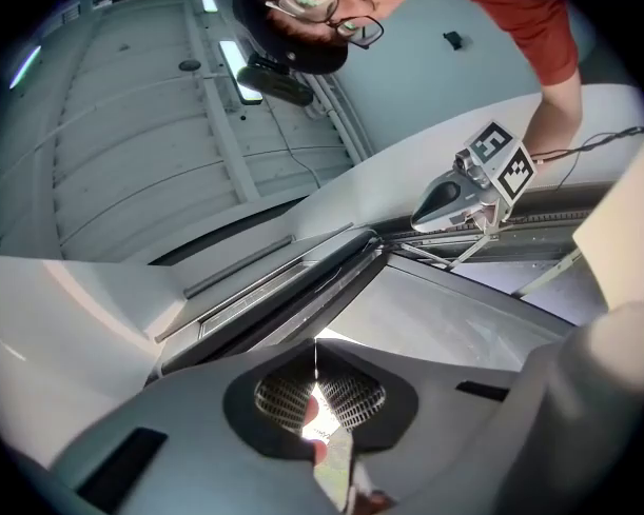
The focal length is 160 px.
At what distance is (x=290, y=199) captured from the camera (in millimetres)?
1282

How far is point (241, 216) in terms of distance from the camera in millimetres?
1051

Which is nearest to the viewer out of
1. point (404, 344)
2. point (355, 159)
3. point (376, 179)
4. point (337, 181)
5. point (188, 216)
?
point (404, 344)

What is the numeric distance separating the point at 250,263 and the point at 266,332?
28.70 inches

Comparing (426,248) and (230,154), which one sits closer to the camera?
(426,248)

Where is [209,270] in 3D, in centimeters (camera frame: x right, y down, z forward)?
(-64.9, 7.1, 80.7)

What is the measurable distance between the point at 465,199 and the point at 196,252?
1099 millimetres

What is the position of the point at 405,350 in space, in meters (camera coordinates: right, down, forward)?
(0.175, 0.194, 0.284)

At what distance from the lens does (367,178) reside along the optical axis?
1.727ft

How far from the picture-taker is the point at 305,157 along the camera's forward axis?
1.583 metres

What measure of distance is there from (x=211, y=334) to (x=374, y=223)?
607 mm

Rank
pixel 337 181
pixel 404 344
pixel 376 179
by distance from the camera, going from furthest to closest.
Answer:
pixel 337 181 → pixel 376 179 → pixel 404 344

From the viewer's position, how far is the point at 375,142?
1.608m

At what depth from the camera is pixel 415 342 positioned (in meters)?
0.293

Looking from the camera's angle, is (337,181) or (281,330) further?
(337,181)

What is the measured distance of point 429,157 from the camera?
0.353 meters

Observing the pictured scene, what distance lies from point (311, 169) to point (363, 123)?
907mm

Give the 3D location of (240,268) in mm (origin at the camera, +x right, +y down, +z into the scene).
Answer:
(-482, 62, 888)

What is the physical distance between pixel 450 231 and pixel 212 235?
1.228m

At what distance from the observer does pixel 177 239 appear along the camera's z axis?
0.808m

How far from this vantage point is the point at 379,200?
538mm

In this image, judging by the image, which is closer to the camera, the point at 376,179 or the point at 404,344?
the point at 404,344

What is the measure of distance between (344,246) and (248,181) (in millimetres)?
1064
